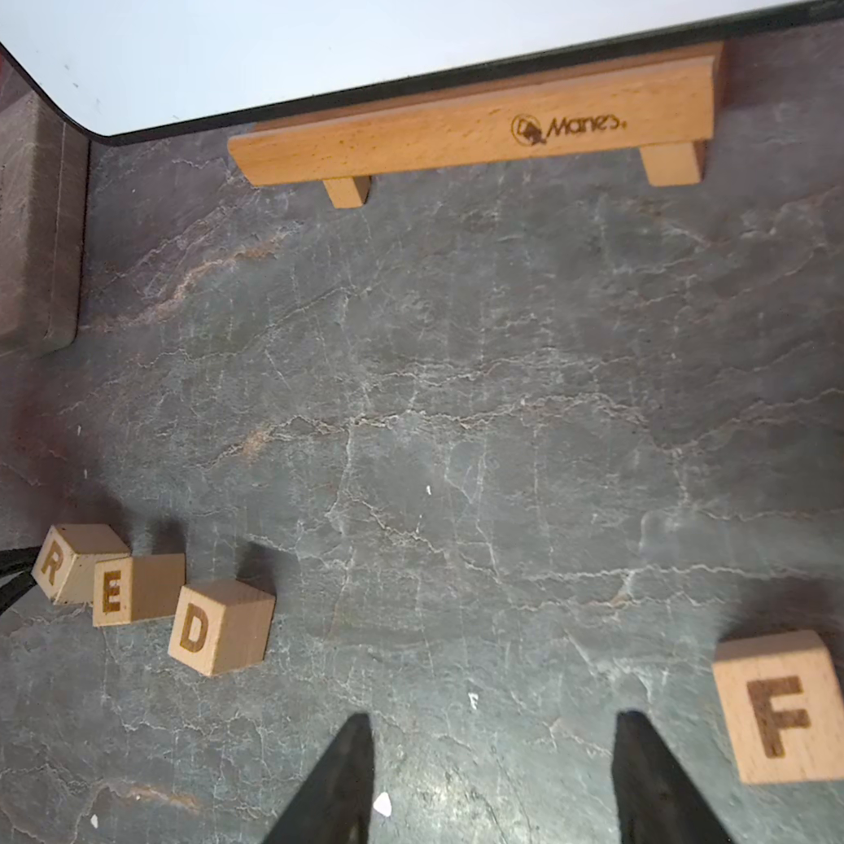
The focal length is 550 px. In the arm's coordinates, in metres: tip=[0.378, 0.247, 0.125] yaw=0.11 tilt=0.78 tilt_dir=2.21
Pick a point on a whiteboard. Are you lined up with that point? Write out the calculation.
Whiteboard: at (151, 47)
Spot straight below the gripper: (631, 653)
Gap right in the picture ≈ -0.167 m
Gap up in the picture ≈ 0.221 m
Picture right, in the arm's axes = (cos(yaw), sin(yaw)) = (cos(0.11), sin(0.11)) = (0.994, 0.110)
Picture up, in the arm's axes = (-sin(yaw), cos(yaw)) = (-0.110, 0.994)
Move = gap right * picture right + gap up * picture up = -0.167 * (0.994, 0.110) + 0.221 * (-0.110, 0.994) = (-0.190, 0.201) m
New position = tip + move = (0.378, 0.247) + (-0.190, 0.201) = (0.188, 0.448) m
Distance to move = sqrt((-0.190)^2 + 0.201^2) = 0.277 m
Lined up (within 0.02 m)? 0.277 >= 0.02, so no
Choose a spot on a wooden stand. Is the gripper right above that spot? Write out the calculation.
Wooden stand: at (645, 101)
Spot straight below the gripper: (631, 653)
Gap right in the picture ≈ 0.024 m
Gap up in the picture ≈ 0.150 m
Picture right, in the arm's axes = (cos(yaw), sin(yaw)) = (cos(0.11), sin(0.11)) = (0.994, 0.110)
Picture up, in the arm's axes = (-sin(yaw), cos(yaw)) = (-0.110, 0.994)
Move = gap right * picture right + gap up * picture up = 0.024 * (0.994, 0.110) + 0.150 * (-0.110, 0.994) = (0.007, 0.152) m
New position = tip + move = (0.378, 0.247) + (0.007, 0.152) = (0.385, 0.399) m
Distance to move = sqrt(0.007^2 + 0.152^2) = 0.152 m
Lined up (within 0.02 m)? 0.152 >= 0.02, so no
